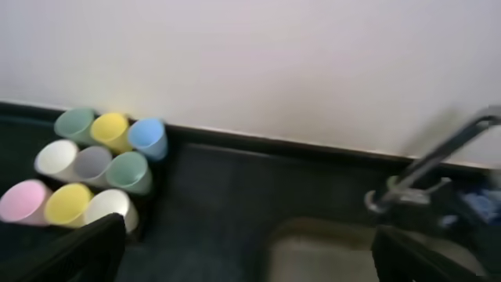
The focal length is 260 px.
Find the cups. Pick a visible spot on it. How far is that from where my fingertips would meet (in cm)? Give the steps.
Where the fingertips would meet: at (250, 234), depth ≈ 9.7 cm
Cups: at (95, 168), depth ≈ 52.6 cm
Ahead = object depth - fingertip depth = 52.6 - 9.7 = 42.9 cm
Right of the fingertips ≈ -31.8 cm
Down from the fingertips ≈ 1.6 cm
Total distance = sqrt(ahead^2 + right^2 + down^2) = sqrt(42.9^2 + (-31.8)^2 + 1.6^2) = 53.4 cm
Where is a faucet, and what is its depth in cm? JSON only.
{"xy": [438, 157], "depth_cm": 40.8}
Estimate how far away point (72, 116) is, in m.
0.589
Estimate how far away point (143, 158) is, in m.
0.519
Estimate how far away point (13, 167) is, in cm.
61.7
